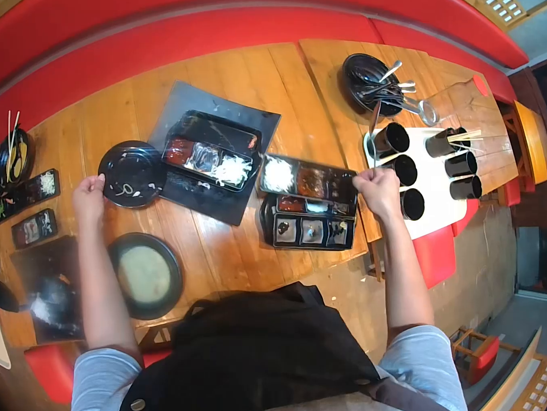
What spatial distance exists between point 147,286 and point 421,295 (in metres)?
0.49

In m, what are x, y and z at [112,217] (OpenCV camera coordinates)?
(-0.361, 0.023, 0.471)

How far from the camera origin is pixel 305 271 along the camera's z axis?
54.3cm

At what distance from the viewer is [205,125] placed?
0.49 m

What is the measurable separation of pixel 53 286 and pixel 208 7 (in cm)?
107.2

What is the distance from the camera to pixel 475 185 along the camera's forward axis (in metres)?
0.56

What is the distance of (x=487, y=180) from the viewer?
0.72 meters

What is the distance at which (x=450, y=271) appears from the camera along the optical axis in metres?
0.98

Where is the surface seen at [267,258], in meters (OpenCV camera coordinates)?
(-0.013, 0.114, 0.531)

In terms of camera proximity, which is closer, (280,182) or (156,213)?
(280,182)

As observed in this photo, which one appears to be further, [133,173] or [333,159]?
[333,159]

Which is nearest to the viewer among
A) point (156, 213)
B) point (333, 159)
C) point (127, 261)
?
point (127, 261)

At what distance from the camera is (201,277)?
494mm

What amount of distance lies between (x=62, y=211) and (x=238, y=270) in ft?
1.50

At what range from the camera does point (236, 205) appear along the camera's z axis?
48.1cm

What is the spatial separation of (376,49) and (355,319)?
136.7 cm

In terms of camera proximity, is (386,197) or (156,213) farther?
(156,213)

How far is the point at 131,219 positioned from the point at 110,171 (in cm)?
12.1

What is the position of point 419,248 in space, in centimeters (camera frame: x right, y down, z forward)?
(66.9, 18.6, 97.3)

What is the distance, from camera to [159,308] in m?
0.41

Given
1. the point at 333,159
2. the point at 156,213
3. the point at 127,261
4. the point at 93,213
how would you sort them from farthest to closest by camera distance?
the point at 333,159 → the point at 156,213 → the point at 127,261 → the point at 93,213

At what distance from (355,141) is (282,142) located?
19.6 centimetres

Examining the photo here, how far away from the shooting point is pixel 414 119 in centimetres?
65.5
